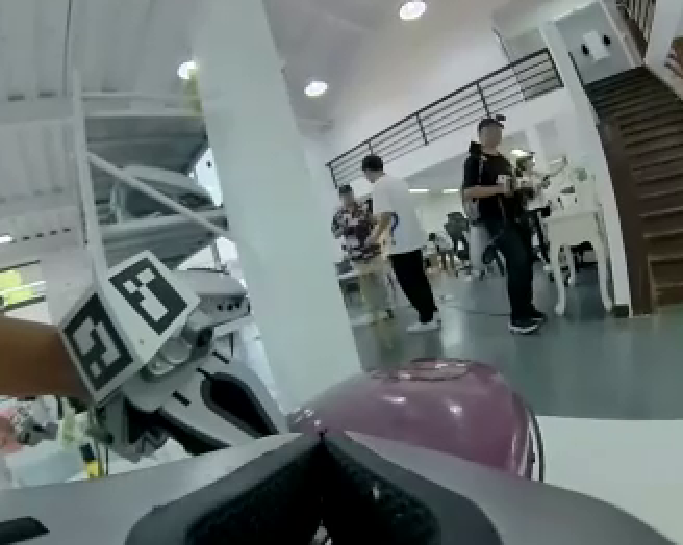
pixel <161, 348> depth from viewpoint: 0.19 m
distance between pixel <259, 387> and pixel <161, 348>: 0.09 m
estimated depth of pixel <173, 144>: 1.28 m
